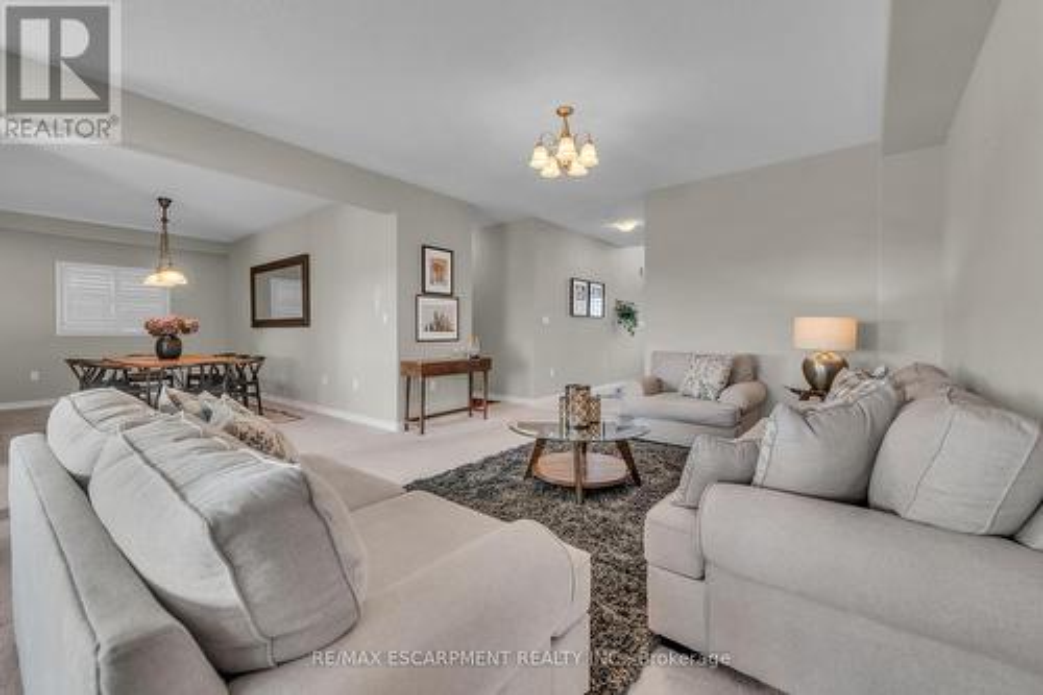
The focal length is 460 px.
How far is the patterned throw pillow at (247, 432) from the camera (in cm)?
140.5
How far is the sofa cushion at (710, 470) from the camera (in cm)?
146.0
